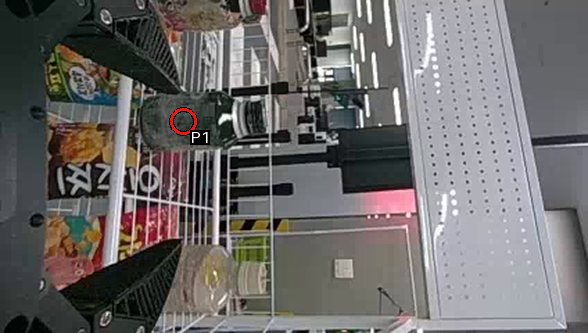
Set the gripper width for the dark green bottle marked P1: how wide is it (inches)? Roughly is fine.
around 2 inches
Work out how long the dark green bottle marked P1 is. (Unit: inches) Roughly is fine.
around 5 inches
